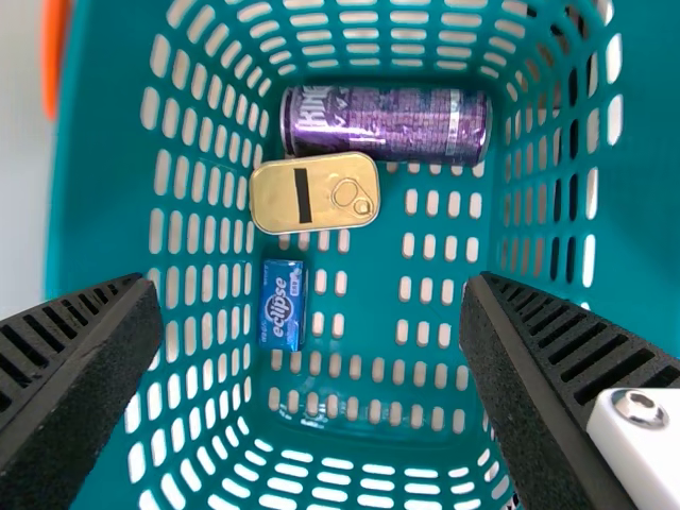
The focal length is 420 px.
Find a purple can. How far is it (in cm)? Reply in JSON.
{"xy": [387, 125], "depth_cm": 30.3}
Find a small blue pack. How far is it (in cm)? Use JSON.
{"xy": [282, 305], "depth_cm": 34.8}
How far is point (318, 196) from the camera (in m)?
0.318
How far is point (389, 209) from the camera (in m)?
0.358
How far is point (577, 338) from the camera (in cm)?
8.5
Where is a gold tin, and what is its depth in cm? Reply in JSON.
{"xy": [315, 192], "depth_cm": 31.8}
